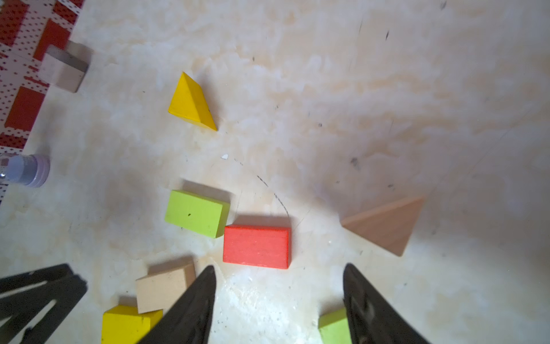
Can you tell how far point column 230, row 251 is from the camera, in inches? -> 6.5
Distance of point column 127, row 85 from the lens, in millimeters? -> 237
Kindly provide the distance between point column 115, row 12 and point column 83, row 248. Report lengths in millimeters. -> 285
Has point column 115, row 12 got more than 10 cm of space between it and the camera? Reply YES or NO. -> YES
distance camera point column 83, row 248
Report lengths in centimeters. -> 22.3
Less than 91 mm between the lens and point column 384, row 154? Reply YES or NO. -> NO
